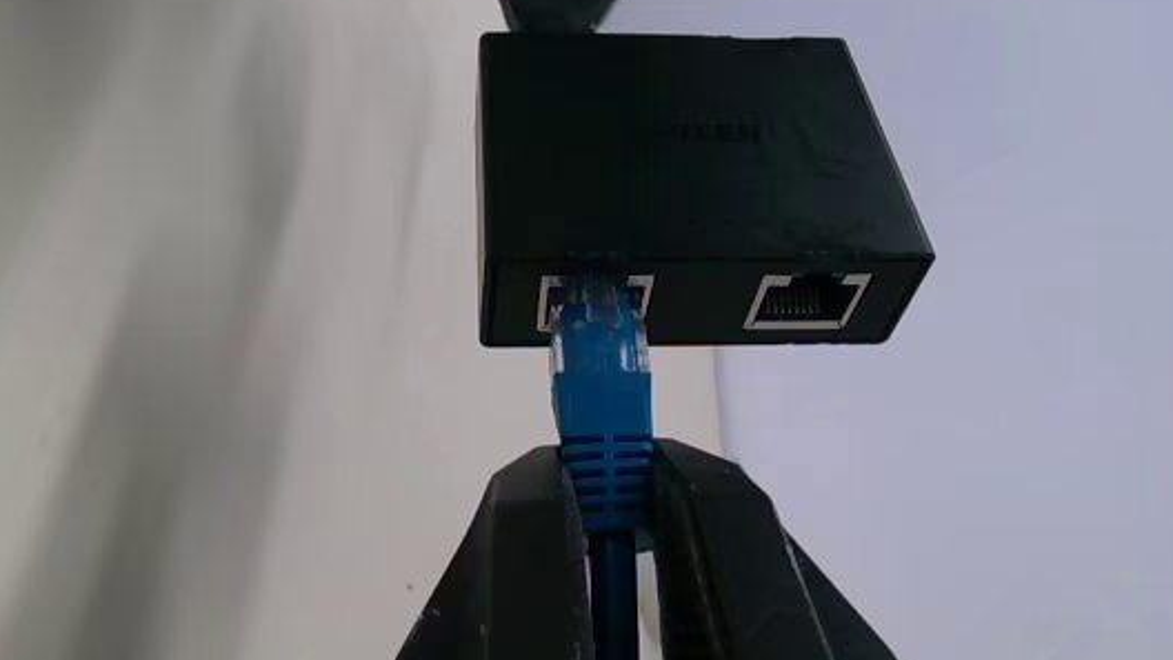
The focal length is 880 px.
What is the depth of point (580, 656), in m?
0.064
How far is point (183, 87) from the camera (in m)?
0.209
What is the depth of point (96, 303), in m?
0.167
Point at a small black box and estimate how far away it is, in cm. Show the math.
Location: (718, 172)
Endpoints: (480, 190), (905, 190)
Size in the image = 905 - 480 = 425 px
Physical size ≈ 5.5 cm
Depth = focal length × physical size / size in the image = 880 × 5.5 / 425 = 11.4 cm
